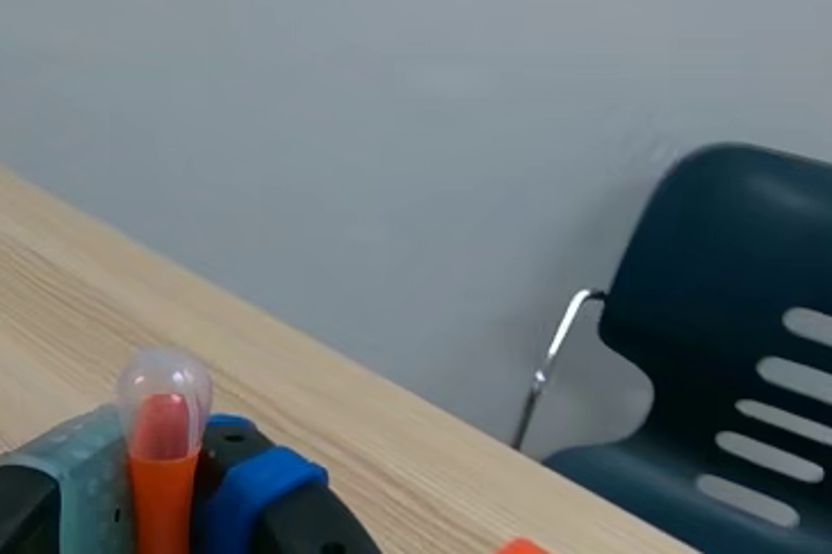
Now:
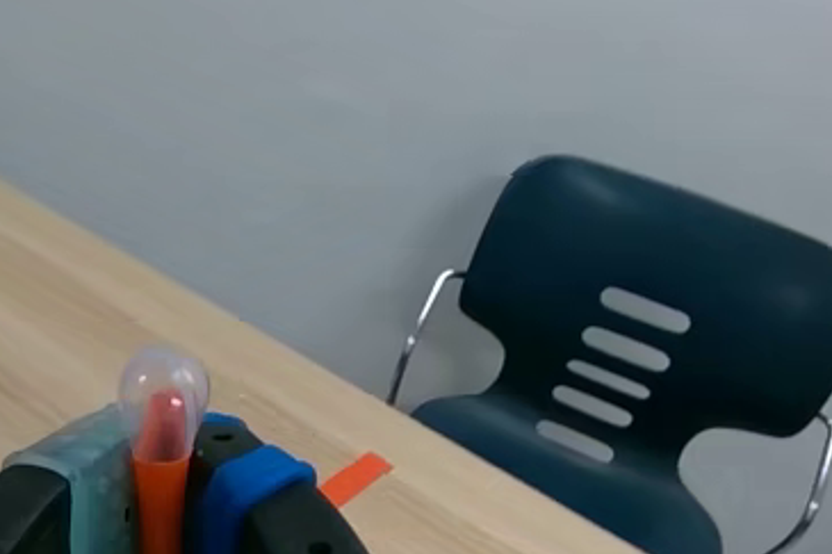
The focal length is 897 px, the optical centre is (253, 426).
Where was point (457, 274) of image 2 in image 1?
[595, 295]
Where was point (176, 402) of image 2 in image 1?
moved
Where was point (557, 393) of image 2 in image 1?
[722, 440]
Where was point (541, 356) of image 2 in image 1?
[702, 394]
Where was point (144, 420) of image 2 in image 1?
moved
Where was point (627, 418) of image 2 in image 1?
[818, 472]
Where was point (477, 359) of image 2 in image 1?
[620, 399]
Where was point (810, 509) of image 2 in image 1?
out of view
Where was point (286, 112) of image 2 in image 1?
[381, 105]
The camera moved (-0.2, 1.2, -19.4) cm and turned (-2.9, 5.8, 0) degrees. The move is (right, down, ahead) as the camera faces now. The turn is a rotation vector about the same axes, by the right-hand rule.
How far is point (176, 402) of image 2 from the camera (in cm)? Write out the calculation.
In image 1: it moved, so can't triangulate
Estimated depth ≈ 9.3 cm
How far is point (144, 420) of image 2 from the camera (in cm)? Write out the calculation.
In image 1: it moved, so can't triangulate
Estimated depth ≈ 9.5 cm
